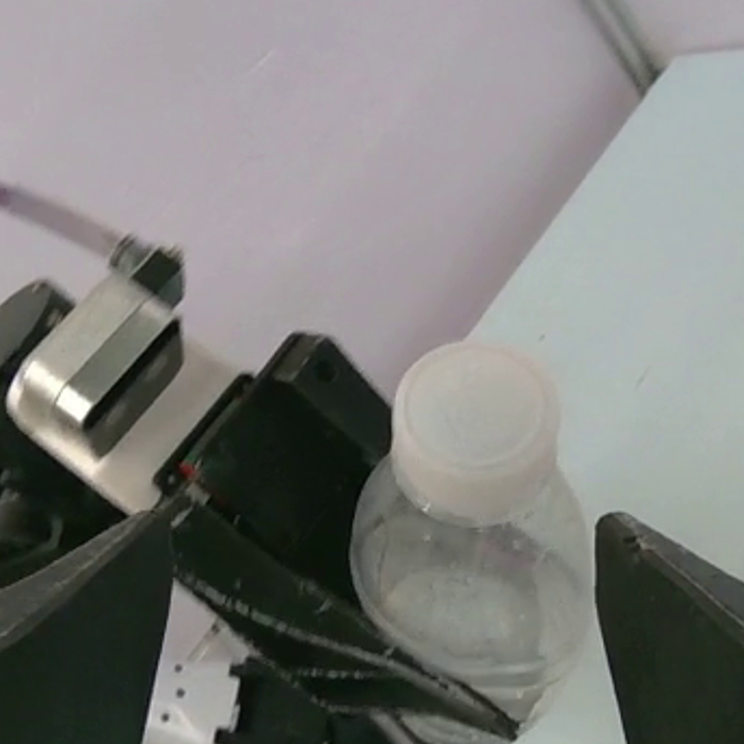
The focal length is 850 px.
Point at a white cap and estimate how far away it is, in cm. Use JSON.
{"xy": [476, 409], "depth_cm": 16.4}
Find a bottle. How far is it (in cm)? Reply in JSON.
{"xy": [472, 565], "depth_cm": 23.0}
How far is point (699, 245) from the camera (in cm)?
74.8
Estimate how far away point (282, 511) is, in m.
0.281
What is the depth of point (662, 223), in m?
0.799
